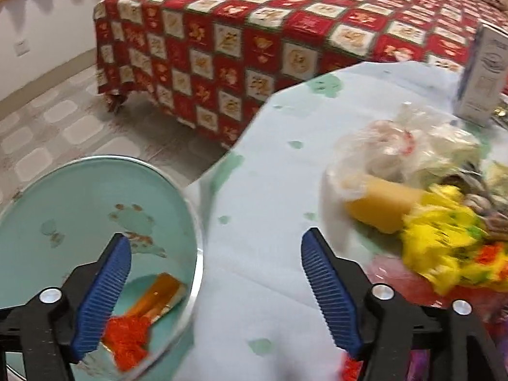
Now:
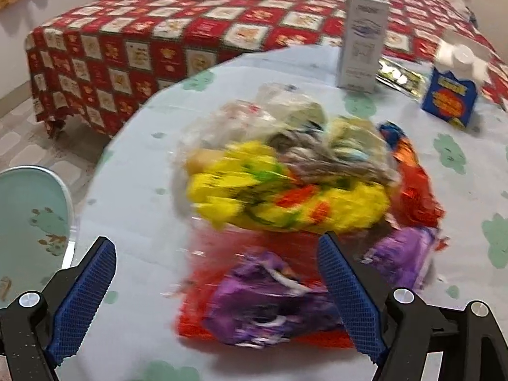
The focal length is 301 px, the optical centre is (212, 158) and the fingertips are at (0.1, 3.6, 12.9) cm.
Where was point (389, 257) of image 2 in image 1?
out of view
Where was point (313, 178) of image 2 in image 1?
[501, 235]
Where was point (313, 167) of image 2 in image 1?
[503, 225]
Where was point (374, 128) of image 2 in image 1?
out of view
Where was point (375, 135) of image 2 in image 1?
out of view
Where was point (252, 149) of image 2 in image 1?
[453, 196]
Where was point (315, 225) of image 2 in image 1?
[498, 283]
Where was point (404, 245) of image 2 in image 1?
out of view
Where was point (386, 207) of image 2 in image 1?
out of view
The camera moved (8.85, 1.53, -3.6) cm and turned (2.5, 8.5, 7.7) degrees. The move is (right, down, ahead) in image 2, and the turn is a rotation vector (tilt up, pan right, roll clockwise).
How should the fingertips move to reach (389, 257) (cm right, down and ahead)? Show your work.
Match in image 1: out of view, so can't triangulate
Depth ≈ 14.1 cm
Right of the camera ≈ 10.0 cm
Down from the camera ≈ 5.5 cm
From the fingertips = (right, down, depth) - fingertips = (10.0, 5.5, 14.1) - (0.1, 3.6, 12.9) = (9.9, 1.9, 1.2) cm
Is that point where the fingertips would close? no
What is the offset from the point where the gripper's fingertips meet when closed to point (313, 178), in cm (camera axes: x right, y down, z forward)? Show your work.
Match in image 1: (501, 235)
Lens distortion: too large to triangulate
Depth ≈ 15.7 cm
Right of the camera ≈ 5.5 cm
Down from the camera ≈ 1.1 cm
From the fingertips = (right, down, depth) - fingertips = (5.5, 1.1, 15.7) - (0.1, 3.6, 12.9) = (5.4, -2.5, 2.8) cm
Is that point where the fingertips would close? no
